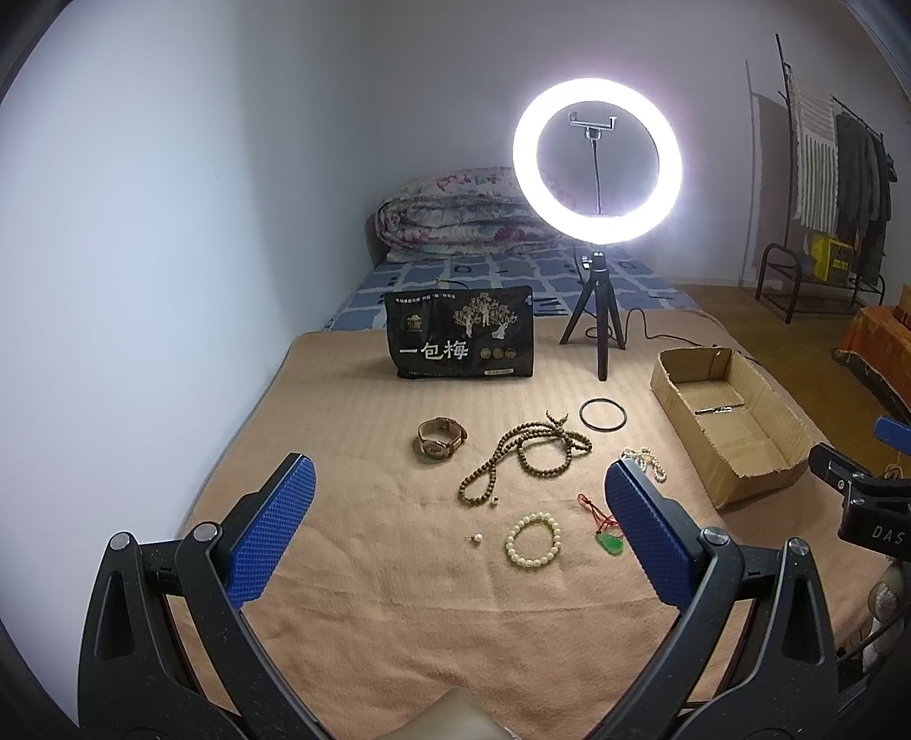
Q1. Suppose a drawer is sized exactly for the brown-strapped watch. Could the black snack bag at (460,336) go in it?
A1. No.

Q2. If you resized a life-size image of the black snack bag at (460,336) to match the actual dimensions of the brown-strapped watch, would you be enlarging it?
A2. No.

